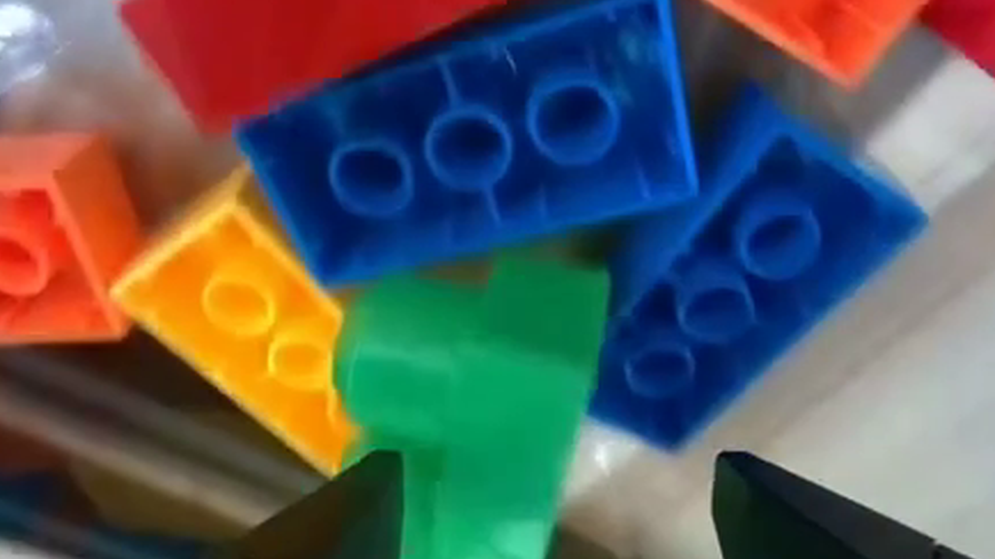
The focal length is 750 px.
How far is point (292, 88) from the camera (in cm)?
9.8
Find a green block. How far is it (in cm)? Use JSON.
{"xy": [466, 358], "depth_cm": 10.4}
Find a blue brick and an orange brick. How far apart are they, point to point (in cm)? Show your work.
Blue brick: at (500, 140), depth ≈ 11.2 cm
Orange brick: at (1, 209), depth ≈ 12.3 cm
Offset across the image ≈ 8.4 cm
Depth offset = 12.3 - 11.2 = 1.1 cm
Total distance = sqrt(offset across the image^2 + depth offset^2) = sqrt(8.4^2 + 1.1^2) = 8.5 cm
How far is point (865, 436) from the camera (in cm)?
18.7
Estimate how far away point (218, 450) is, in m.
0.167
